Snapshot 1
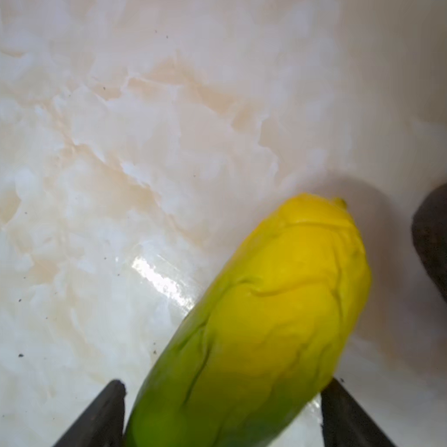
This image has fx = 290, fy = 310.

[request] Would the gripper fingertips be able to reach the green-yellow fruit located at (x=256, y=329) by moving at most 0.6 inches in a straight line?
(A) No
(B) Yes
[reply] A
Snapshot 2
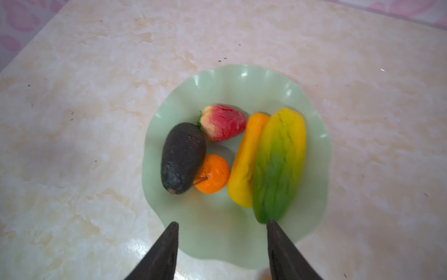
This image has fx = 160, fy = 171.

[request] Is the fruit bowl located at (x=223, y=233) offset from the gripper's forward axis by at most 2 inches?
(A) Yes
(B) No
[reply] B
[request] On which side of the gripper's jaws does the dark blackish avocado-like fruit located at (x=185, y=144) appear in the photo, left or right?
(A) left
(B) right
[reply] A
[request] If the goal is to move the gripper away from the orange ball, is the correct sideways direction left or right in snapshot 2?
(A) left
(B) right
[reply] B
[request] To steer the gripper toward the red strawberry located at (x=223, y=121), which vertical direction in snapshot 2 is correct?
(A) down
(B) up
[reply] B
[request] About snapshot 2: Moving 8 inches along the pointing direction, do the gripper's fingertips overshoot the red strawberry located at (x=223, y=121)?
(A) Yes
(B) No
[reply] A
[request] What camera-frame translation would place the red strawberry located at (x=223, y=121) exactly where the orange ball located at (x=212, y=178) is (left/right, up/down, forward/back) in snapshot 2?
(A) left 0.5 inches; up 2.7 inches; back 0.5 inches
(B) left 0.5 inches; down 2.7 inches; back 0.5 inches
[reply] B
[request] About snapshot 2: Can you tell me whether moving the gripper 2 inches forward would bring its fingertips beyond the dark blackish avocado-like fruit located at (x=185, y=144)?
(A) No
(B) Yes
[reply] A
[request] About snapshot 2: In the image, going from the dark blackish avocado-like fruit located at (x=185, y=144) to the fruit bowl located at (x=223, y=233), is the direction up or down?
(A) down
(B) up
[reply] A
